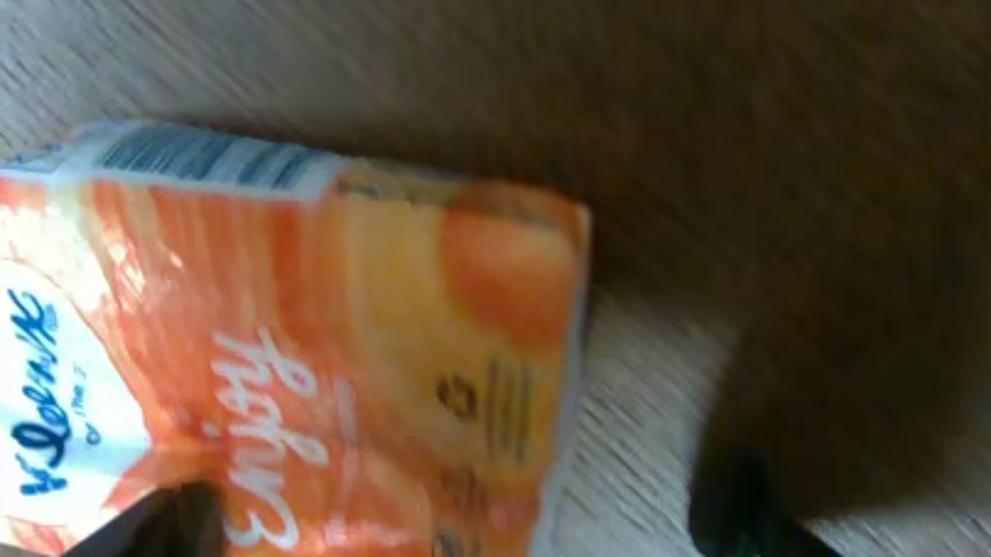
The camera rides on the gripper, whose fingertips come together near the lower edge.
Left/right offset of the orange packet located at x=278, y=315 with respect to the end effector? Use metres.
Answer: left by 0.018 m
